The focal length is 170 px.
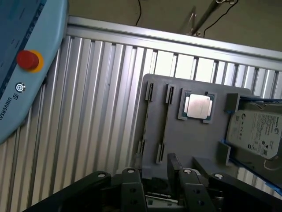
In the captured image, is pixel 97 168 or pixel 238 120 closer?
pixel 238 120

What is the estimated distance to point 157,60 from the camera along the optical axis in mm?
330

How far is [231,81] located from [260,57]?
0.234 ft

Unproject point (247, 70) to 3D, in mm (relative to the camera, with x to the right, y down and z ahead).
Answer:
(206, -72, 334)

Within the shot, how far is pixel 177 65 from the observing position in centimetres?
33.1

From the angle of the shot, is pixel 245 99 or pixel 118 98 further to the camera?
pixel 118 98

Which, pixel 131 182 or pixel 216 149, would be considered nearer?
pixel 131 182

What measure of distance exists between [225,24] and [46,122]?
1.26 meters

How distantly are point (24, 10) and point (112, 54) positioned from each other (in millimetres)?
157

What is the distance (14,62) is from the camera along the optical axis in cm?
29.1

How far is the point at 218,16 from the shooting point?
1146 mm

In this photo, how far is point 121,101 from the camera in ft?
1.10

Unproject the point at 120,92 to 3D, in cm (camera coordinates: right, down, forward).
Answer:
(-3.9, -3.0, 33.4)

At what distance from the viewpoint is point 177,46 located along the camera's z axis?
330 millimetres

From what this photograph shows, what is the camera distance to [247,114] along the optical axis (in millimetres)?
275

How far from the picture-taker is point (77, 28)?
327 mm

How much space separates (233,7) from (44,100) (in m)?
1.32
